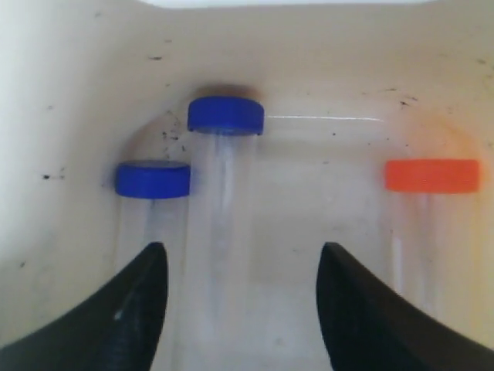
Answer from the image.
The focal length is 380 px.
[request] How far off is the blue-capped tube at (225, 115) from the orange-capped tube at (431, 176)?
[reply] around 0.090 m
